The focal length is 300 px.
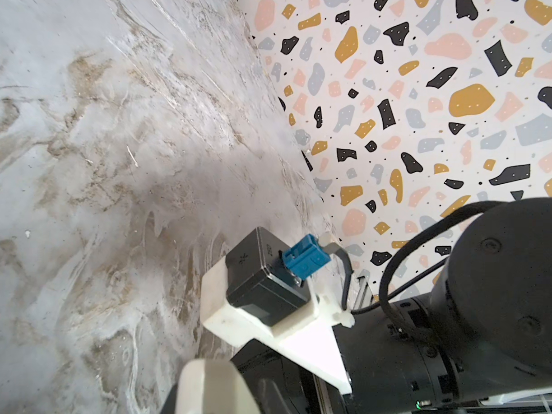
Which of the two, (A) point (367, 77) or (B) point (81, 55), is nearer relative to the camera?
(B) point (81, 55)

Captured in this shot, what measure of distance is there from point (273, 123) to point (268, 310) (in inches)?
19.60

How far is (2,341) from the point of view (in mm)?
122

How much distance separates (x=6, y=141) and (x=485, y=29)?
0.751 metres

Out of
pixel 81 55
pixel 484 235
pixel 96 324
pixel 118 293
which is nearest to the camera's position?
pixel 484 235

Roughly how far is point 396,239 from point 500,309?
2.059 feet

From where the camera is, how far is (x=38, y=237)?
6.09 inches

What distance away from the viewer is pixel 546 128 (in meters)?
0.638

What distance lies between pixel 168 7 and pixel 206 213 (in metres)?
0.281

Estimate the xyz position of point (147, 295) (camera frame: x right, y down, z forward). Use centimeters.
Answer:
(-9.5, 6.1, 20.6)

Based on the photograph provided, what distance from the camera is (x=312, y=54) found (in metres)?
0.725

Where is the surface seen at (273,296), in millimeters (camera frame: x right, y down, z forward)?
(-2, 37, 131)

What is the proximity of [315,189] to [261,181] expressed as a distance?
0.805 feet

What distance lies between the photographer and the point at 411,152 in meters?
0.699

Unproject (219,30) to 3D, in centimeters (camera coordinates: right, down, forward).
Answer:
(-10.3, -28.2, 53.2)

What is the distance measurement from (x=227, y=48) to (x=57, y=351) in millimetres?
511

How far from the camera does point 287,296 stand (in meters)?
0.134

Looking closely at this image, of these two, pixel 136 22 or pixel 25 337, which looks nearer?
pixel 25 337

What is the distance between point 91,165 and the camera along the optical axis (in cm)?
20.5

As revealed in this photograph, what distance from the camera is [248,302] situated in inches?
5.07

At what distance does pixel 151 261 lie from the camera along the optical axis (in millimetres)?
221

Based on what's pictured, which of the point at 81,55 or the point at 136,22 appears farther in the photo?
the point at 136,22

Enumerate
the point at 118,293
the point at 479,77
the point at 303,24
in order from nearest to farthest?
the point at 118,293 < the point at 479,77 < the point at 303,24
